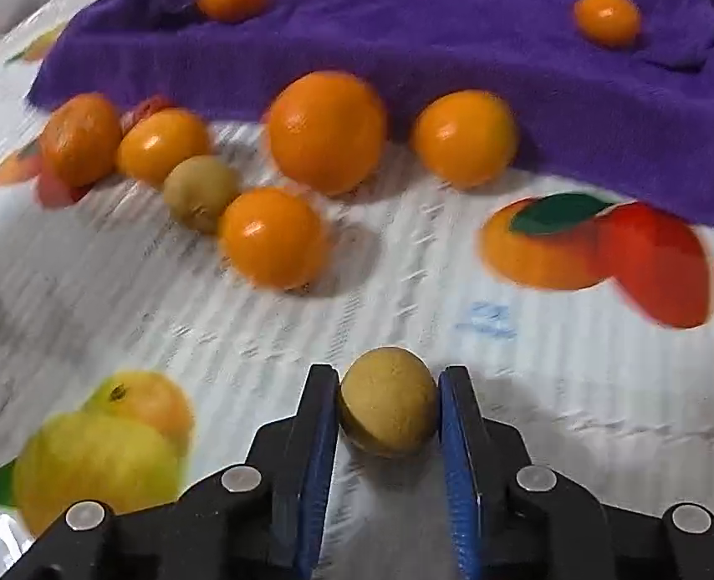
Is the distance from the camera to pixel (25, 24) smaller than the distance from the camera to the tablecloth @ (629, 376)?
No.
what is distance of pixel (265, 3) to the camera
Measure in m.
Somewhere near 0.269 meters.
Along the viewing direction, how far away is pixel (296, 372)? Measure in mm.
Depth: 143 millimeters.
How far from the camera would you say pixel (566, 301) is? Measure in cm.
Maybe 14.7 centimeters.
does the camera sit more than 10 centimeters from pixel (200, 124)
Yes.
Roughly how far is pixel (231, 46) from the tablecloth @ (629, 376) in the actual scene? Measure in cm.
Roughly 18.9 centimeters.
